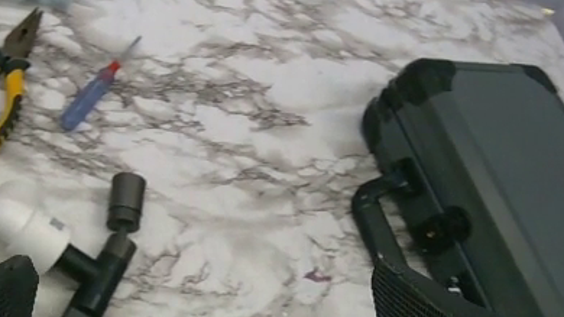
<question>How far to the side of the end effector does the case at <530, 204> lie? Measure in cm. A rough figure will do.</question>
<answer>27 cm to the right</answer>
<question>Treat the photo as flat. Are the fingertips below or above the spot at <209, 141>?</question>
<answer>below</answer>
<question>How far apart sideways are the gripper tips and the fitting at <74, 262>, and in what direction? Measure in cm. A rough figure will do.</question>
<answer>10 cm to the left</answer>
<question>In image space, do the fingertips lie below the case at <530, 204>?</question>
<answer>yes</answer>
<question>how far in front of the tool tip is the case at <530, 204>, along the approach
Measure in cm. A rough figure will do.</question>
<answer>23 cm</answer>
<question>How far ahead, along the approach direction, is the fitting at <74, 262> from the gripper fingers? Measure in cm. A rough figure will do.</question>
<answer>13 cm</answer>
